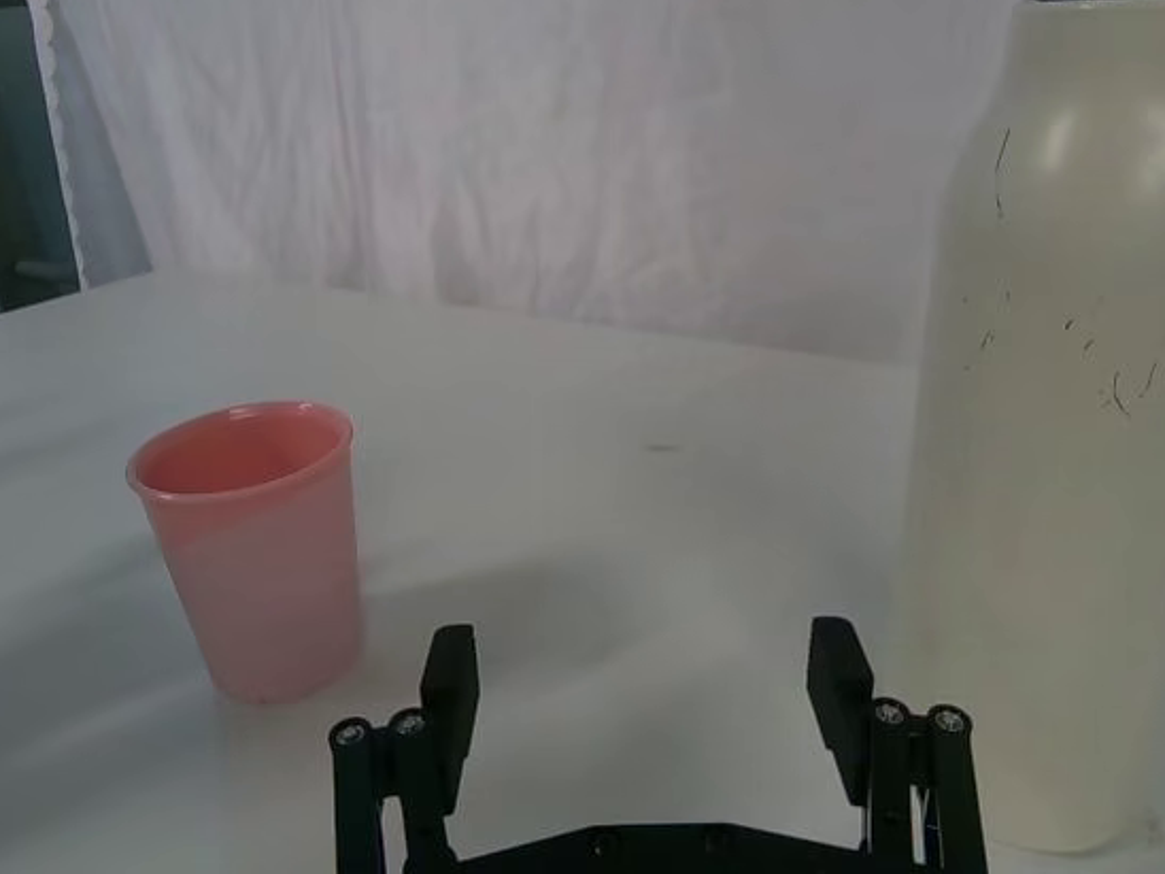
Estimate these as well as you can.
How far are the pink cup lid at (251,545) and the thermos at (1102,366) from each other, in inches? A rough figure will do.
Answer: My estimate is 9 inches.
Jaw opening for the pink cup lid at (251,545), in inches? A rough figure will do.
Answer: roughly 2 inches
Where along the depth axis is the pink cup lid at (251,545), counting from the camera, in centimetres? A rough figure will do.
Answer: Estimated at 25 centimetres.
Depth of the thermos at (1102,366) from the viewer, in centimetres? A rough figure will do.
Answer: Somewhere near 16 centimetres.
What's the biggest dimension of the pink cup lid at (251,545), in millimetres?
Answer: 100 millimetres.
